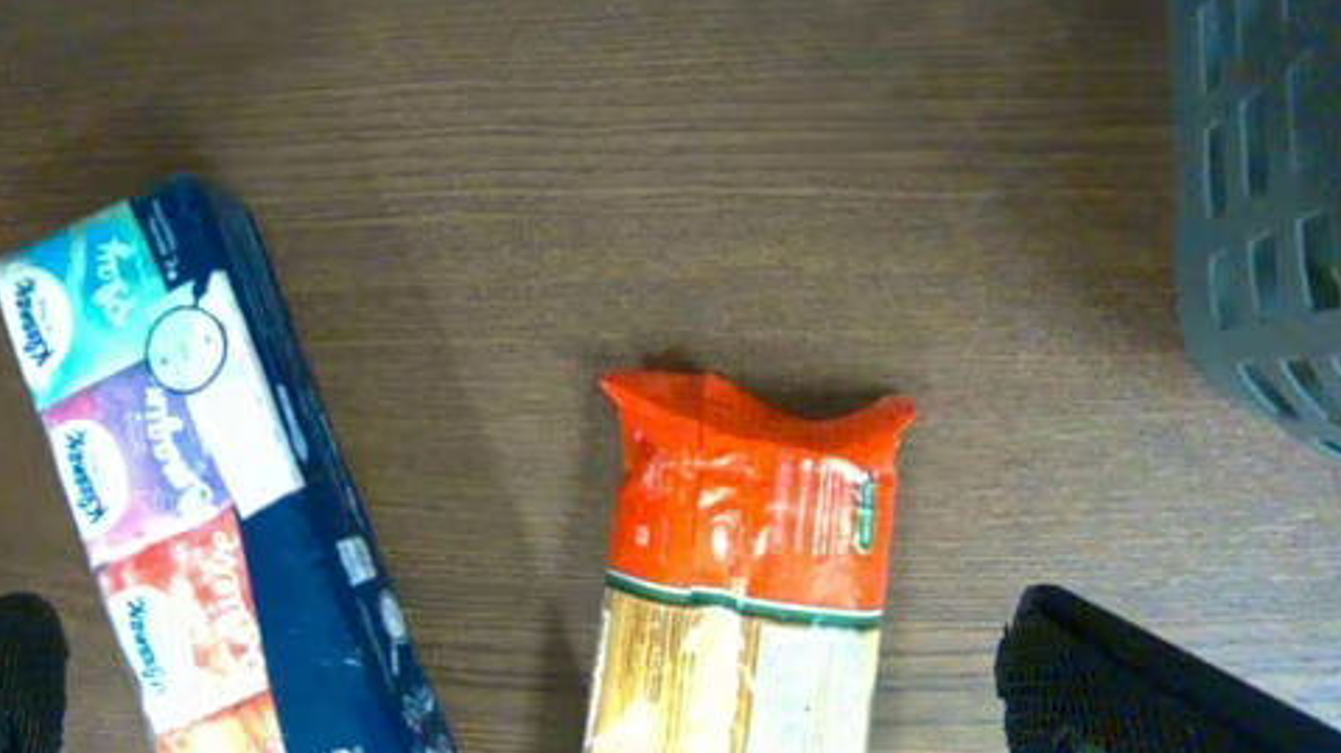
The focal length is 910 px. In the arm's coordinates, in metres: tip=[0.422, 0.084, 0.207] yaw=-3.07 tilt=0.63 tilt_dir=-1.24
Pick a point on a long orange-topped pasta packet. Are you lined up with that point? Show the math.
Long orange-topped pasta packet: at (754, 533)
Spot straight below the gripper: (664, 521)
Gap right in the picture ~ 0.027 m
Gap up in the picture ~ -0.003 m
Picture right, in the arm's axes = (cos(yaw), sin(yaw)) = (cos(-3.07), sin(-3.07)) = (-0.997, -0.072)
Picture up, in the arm's axes = (-sin(yaw), cos(yaw)) = (0.072, -0.997)
Move = gap right * picture right + gap up * picture up = 0.027 * (-0.997, -0.072) + (-0.003) * (0.072, -0.997) = (-0.027, 0.001) m
Goal = tip + move = (0.422, 0.084) + (-0.027, 0.001) = (0.395, 0.085) m
Length of the move = sqrt((-0.027)**2 + 0.001**2) = 0.027 m
Lined up (within 0.02 m)? 0.027 >= 0.02, so no
